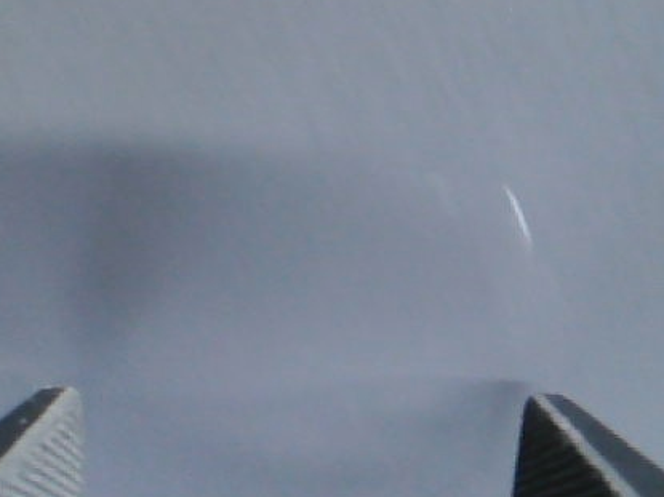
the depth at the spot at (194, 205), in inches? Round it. The depth of the spot at (194, 205) is 5 in.
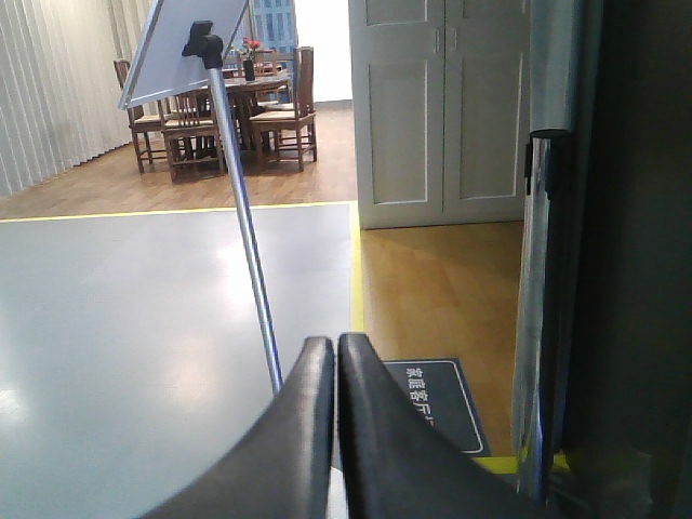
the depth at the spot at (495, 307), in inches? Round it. The depth of the spot at (495, 307) is 83 in.
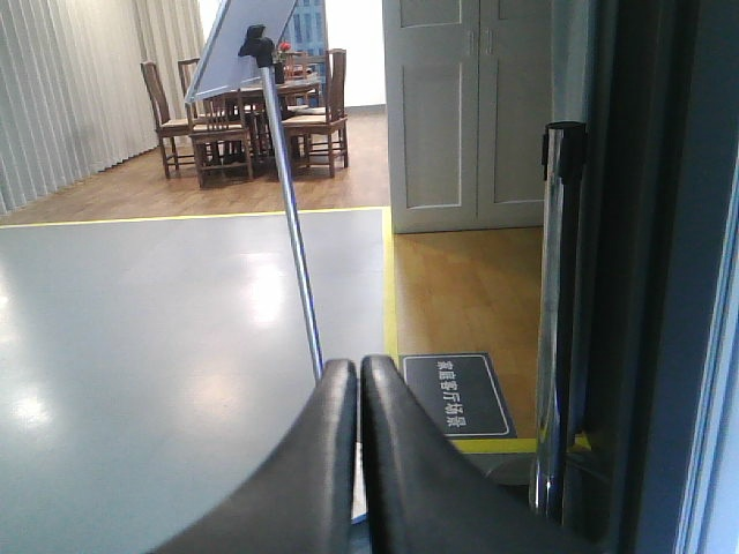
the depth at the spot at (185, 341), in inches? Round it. The depth of the spot at (185, 341) is 88 in.
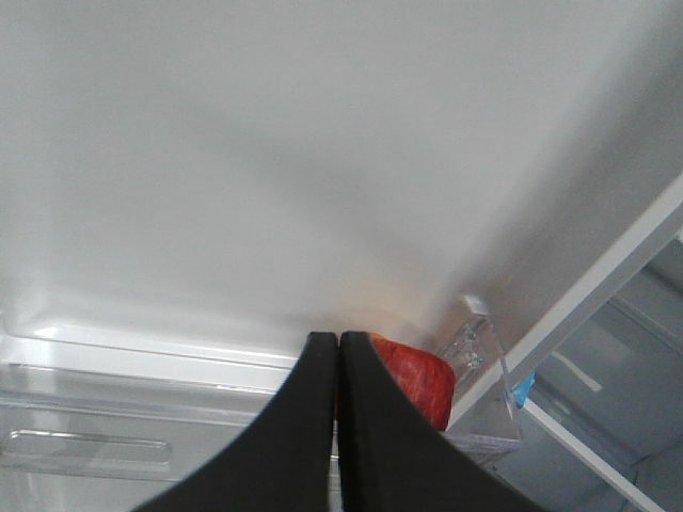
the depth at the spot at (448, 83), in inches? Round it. The depth of the spot at (448, 83) is 9 in.
